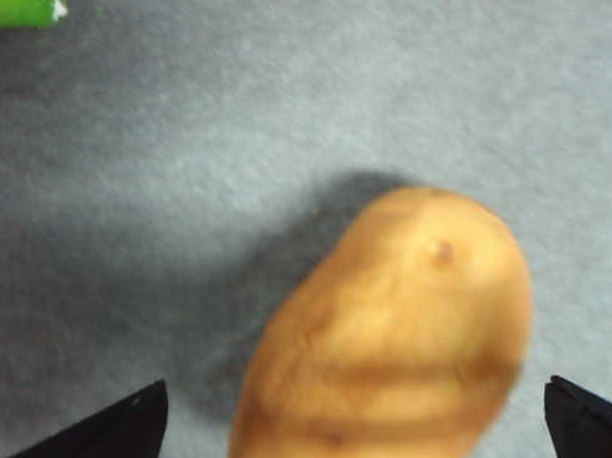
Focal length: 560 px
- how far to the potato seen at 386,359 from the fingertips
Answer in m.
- ~0.016 m.
